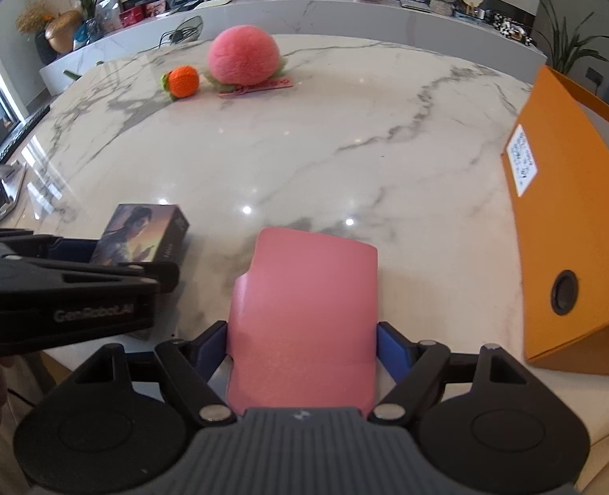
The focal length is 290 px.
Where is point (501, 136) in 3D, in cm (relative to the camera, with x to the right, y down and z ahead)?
(22.8, -13.1, 27.0)

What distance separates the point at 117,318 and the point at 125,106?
0.371 meters

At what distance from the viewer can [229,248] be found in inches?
7.84

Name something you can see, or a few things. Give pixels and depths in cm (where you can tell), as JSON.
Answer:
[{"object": "orange container", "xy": [565, 228]}, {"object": "pink case", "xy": [308, 307], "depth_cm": 12.8}]

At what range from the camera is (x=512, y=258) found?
187 millimetres

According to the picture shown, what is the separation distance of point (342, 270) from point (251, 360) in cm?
5.9

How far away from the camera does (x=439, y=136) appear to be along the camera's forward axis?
0.262 meters

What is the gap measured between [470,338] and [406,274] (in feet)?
0.197

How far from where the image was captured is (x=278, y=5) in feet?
3.533

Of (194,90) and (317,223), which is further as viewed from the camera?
(194,90)

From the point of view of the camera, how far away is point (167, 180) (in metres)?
0.240

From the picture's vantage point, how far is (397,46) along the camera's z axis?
40.4cm

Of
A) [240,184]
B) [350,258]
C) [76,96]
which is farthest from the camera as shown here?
[76,96]

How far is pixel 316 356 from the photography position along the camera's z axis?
119 mm

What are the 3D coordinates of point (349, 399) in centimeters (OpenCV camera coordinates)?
(1.9, 6.4, 11.2)

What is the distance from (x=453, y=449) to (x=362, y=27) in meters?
1.560

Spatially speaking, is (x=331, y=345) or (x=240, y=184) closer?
(x=331, y=345)

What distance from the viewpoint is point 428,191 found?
0.730 ft
